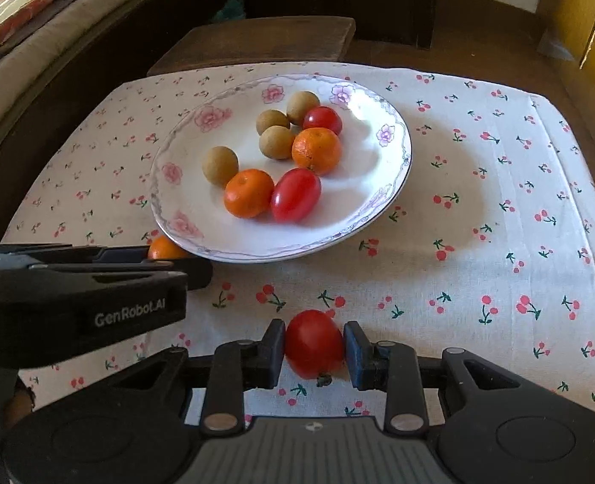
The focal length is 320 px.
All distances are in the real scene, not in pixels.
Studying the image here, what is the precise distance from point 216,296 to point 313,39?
1.114 feet

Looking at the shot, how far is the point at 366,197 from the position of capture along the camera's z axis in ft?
0.639

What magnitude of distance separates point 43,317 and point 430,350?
173 millimetres

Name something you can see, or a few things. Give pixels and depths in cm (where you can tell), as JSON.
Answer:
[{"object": "cushioned sofa", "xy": [35, 38]}, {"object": "cherry-print tablecloth", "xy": [480, 196], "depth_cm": 19.8}]

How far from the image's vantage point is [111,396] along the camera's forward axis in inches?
2.26

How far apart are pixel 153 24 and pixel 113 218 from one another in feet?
1.564

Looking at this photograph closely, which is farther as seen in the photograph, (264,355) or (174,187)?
(174,187)

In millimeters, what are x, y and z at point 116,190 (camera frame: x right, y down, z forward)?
(-166, -48, 254)

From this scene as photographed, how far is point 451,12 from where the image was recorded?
2.755 ft

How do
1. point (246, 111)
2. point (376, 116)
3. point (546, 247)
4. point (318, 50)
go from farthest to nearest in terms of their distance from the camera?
1. point (318, 50)
2. point (246, 111)
3. point (376, 116)
4. point (546, 247)

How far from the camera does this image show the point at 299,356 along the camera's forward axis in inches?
4.99

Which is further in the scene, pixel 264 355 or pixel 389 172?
pixel 389 172

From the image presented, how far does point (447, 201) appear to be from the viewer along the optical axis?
20.1 cm

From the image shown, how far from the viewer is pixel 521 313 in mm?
153

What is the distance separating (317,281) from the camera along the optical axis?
187 mm

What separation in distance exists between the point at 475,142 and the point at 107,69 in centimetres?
53.0

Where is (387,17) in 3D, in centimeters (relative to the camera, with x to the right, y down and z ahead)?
(23.8, -62.2, 68.7)

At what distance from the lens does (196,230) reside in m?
0.196
